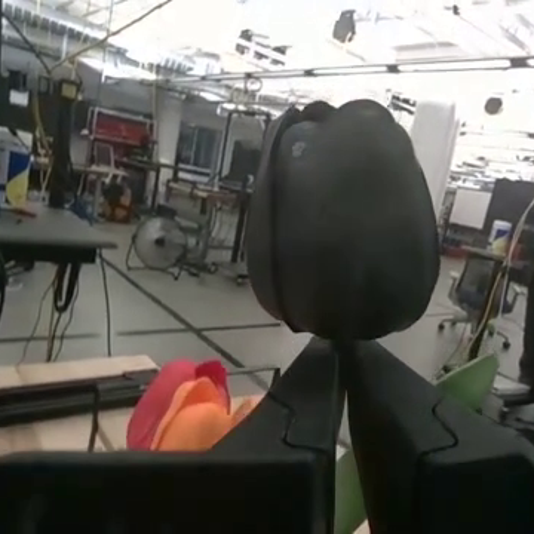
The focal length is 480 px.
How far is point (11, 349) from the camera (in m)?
2.48
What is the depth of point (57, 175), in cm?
147.1
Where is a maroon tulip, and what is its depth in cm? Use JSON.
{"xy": [340, 215], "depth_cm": 9.0}
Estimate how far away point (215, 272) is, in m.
4.91
